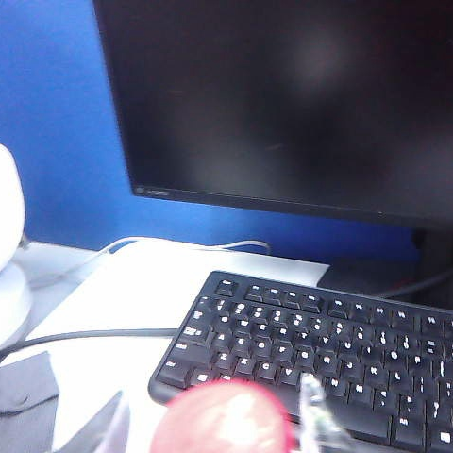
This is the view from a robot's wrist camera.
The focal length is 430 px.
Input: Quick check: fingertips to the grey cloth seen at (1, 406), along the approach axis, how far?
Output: 150 mm.
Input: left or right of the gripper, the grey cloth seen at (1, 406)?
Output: Left.
